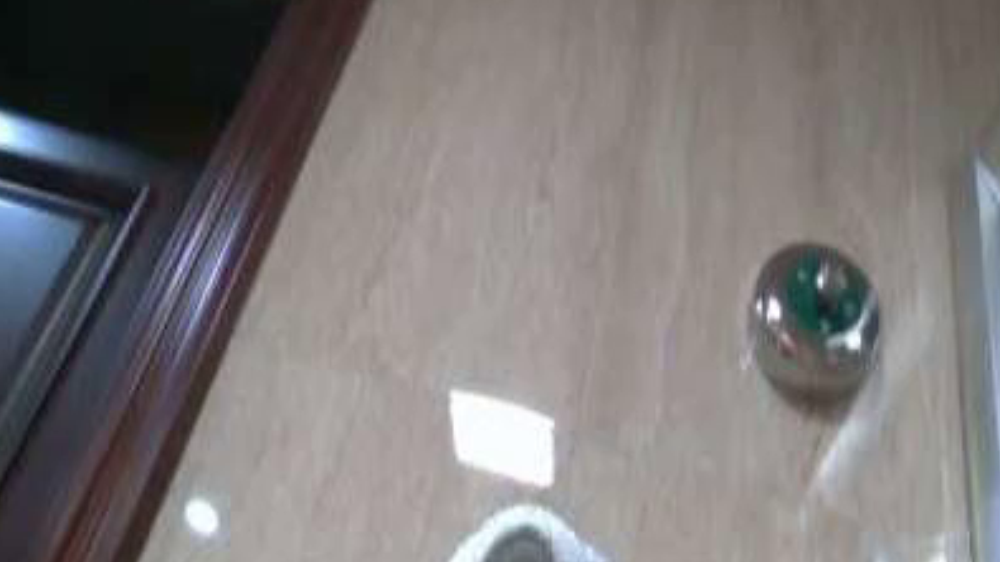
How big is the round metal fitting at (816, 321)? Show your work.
Real size ≈ 8.6 cm
Edges: (750, 321), (879, 321)
Size in the image = 879 − 750 = 129 px
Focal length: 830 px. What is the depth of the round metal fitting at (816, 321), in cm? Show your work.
Distance from the camera = focal length × real size ÷ size in the image = 830 × 8.6 ÷ 129 = 55.3 cm
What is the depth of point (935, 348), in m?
0.585
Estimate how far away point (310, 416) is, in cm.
55.1
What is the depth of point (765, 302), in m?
0.573
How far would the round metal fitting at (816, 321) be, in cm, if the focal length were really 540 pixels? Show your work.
Distance from the camera = focal length × real size ÷ size in the image = 540 × 8.6 ÷ 129 = 36.0 cm
